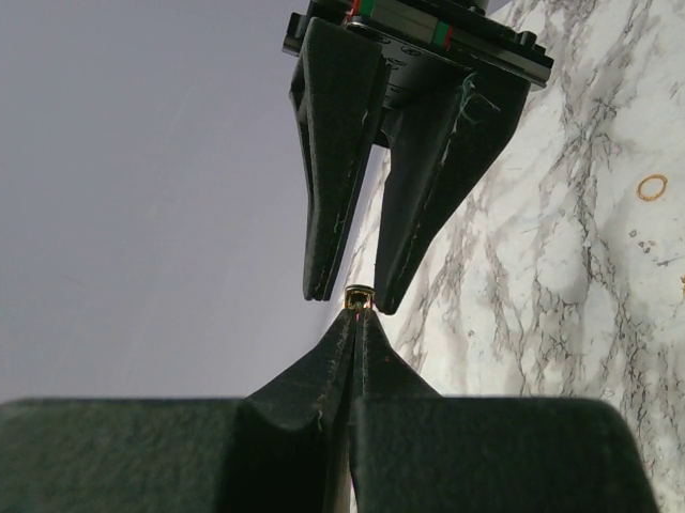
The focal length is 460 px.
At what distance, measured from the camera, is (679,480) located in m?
0.244

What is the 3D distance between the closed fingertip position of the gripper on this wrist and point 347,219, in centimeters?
3.3

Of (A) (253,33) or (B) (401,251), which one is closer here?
(B) (401,251)

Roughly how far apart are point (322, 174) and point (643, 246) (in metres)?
0.286

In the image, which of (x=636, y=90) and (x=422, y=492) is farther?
(x=636, y=90)

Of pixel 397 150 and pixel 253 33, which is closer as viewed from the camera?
pixel 397 150

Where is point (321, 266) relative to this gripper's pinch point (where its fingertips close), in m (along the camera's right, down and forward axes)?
(-0.012, -0.017, -0.006)

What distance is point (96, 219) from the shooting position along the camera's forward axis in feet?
1.839

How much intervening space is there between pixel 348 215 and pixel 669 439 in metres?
0.254

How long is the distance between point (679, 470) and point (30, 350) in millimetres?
592

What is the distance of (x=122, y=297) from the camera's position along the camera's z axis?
1.857ft

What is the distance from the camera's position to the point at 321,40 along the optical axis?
0.443ft

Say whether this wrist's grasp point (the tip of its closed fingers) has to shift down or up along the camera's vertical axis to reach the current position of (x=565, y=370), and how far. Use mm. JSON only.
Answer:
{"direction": "down", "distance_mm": 65}

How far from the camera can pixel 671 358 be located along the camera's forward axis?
27.2 centimetres

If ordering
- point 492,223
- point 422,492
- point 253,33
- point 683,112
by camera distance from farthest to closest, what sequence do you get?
point 253,33
point 492,223
point 683,112
point 422,492

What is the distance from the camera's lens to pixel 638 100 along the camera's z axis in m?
0.369

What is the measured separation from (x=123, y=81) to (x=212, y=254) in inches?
9.28

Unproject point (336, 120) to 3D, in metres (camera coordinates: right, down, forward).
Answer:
(-0.001, -0.040, 0.137)

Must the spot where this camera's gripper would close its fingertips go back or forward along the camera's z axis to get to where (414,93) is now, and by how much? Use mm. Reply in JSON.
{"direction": "forward", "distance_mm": 30}

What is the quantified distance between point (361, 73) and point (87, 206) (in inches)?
20.34

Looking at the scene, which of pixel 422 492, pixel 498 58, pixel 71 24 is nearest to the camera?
pixel 422 492

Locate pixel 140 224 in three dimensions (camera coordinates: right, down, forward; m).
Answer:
(-0.243, -0.038, 0.583)

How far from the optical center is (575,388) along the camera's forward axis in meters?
0.320

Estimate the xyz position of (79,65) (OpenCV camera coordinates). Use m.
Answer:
(-0.306, -0.224, 0.567)

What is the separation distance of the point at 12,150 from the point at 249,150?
265 millimetres

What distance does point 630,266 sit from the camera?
12.57 inches

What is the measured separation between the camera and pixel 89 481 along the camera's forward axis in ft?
0.104
